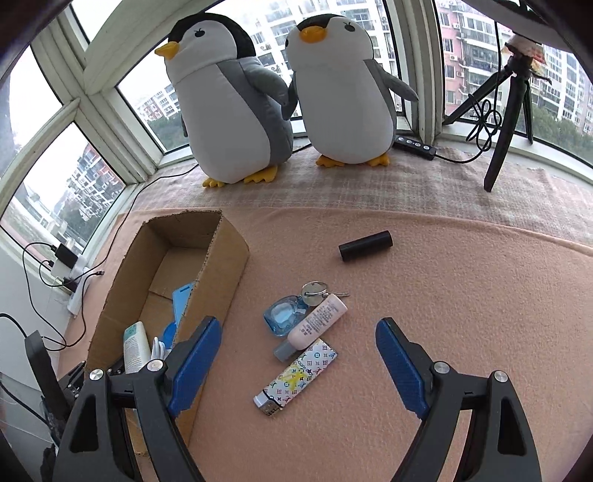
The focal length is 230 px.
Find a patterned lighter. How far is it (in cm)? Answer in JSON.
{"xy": [291, 382], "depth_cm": 16.6}
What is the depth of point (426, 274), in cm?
18.8
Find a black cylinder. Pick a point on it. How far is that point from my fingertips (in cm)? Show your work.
Where the fingertips would meet: at (299, 320), depth: about 12.9 cm
Black cylinder: at (373, 243), depth: about 20.7 cm
Forward = object depth - fingertip depth = 20.7 - 12.9 = 7.8 cm
Right of the fingertips: about 7.0 cm
Down from the fingertips: about -5.0 cm
Straight-line distance = sqrt(forward^2 + right^2 + down^2) = sqrt(7.8^2 + 7.0^2 + (-5.0)^2) = 11.6 cm
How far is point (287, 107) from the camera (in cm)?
27.0
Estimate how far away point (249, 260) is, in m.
0.26
